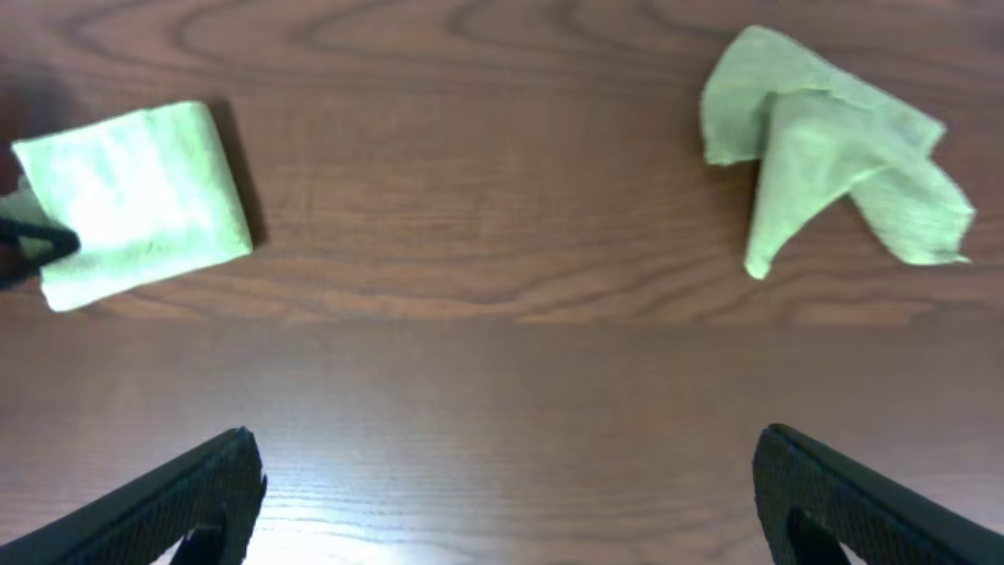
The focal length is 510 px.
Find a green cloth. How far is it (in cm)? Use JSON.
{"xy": [841, 140], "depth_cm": 38.4}
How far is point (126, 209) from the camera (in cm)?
40.2
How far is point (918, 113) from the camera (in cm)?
42.1
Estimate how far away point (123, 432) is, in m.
0.385
